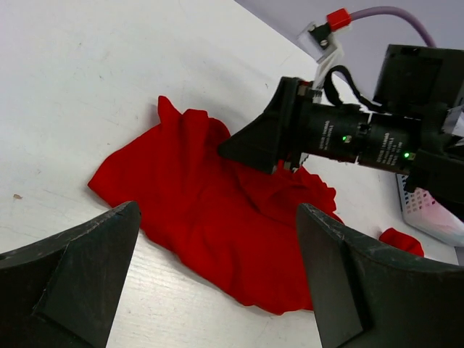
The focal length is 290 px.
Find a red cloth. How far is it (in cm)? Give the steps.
Position in the image: (392, 237)
Endpoints: (383, 232), (422, 249)
Size in pixels = sqrt((422 - 383)^2 + (249 - 232)^2) = 43 px
Physical size ≈ 7.1 cm
Distance = focal length * physical size / size in pixels = 290 * 7.1 / 43 = 47.9 cm
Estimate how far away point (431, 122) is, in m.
0.25
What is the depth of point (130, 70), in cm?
37.2
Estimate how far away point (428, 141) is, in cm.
24.7
